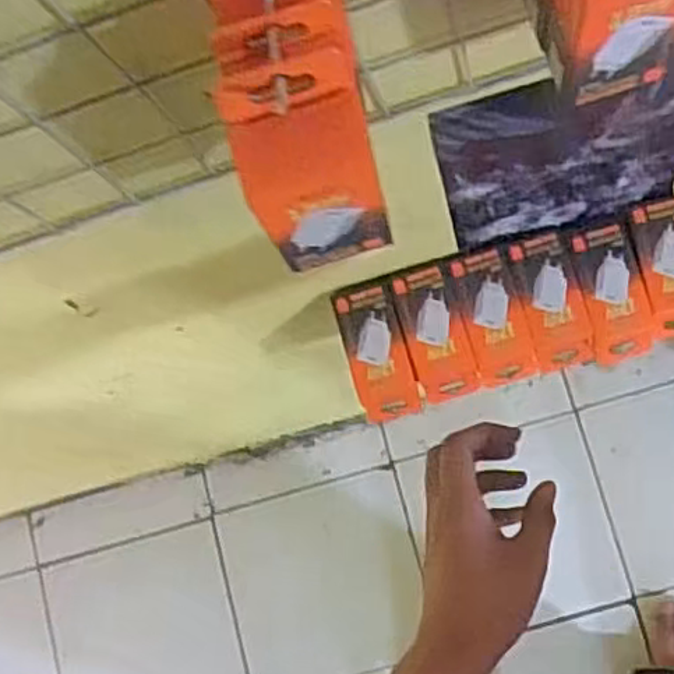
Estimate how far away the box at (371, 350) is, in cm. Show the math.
Edge pixels: (355, 285), (397, 418)
Actual span ≈ 13.1 cm
Span in the image = √((397 - 355)² + (418 - 285)²) = 139 px
Focal length ≈ 890 px
Depth = focal length · actual span / span in the image = 890 · 13.1 / 139 = 83.9 cm
